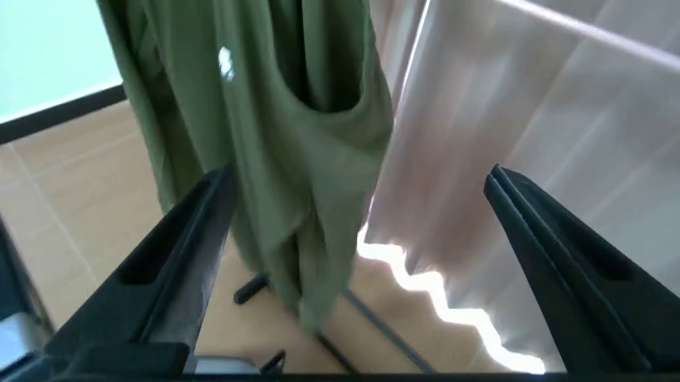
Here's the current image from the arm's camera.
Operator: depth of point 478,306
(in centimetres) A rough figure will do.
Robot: 104 cm, roughly.
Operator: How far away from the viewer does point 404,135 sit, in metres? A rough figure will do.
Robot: Somewhere near 0.82 m.
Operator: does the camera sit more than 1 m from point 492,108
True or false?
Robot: false
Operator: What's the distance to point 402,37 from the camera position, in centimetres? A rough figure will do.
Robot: 67 cm.
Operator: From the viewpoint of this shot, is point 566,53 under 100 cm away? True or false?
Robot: true
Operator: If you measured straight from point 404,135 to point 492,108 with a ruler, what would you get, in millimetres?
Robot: Best guess: 221 mm.
